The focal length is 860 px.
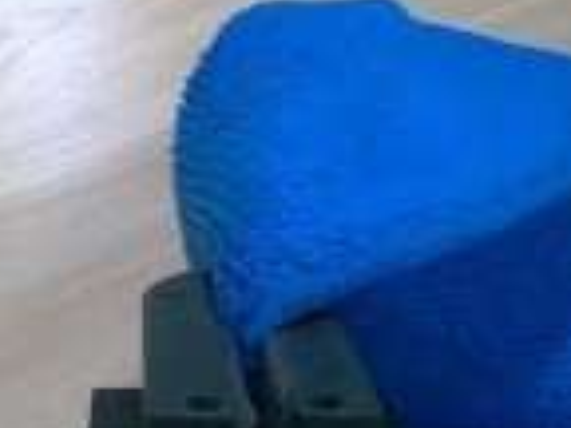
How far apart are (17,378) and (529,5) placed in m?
0.235

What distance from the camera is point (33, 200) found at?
8.36 inches

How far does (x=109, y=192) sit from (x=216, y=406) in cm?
14.8

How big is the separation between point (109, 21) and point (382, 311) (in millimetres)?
182

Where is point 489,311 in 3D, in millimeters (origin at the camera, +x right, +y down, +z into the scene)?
(30, 15, 135)

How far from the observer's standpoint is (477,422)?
0.130m

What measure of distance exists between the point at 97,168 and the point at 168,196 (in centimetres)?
2.1

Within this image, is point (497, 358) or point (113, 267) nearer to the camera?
point (497, 358)

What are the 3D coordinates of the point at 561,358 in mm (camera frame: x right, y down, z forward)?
(40, 22, 135)

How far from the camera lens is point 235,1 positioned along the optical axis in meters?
0.297

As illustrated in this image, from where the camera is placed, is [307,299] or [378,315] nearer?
[307,299]

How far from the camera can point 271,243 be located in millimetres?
111

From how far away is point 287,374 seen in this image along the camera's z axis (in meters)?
0.087

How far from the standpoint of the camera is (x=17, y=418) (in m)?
0.168

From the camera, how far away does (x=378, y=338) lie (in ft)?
0.416

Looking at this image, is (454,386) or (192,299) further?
(454,386)

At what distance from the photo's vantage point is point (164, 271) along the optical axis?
0.674 ft

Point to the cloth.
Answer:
(565,295)
